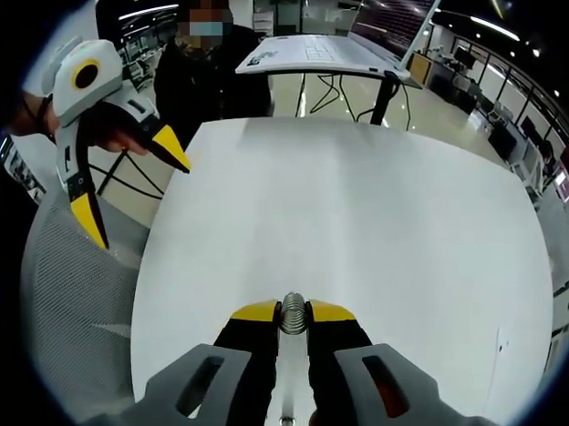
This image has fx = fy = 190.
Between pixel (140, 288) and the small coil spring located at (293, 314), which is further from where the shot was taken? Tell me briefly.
I think pixel (140, 288).

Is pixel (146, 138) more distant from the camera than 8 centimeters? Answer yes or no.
Yes.

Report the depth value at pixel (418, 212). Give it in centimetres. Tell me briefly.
Close to 24.1 centimeters.

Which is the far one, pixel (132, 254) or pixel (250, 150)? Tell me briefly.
Pixel (250, 150) is deeper.

